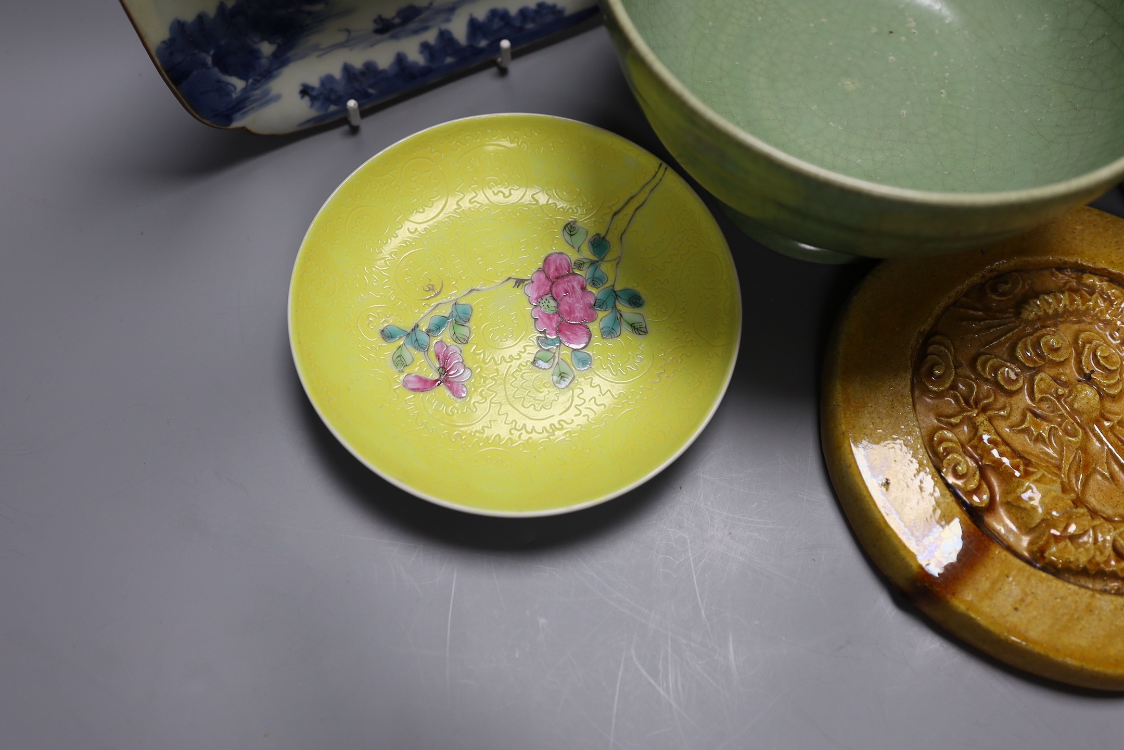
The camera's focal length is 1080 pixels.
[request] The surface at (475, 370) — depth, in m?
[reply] About 0.346 metres
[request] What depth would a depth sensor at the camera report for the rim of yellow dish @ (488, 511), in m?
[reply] About 0.308 metres
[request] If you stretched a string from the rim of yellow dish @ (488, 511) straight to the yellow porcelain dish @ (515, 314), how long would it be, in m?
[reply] About 0.075 metres
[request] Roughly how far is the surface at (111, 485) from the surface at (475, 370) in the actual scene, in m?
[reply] About 0.119 metres
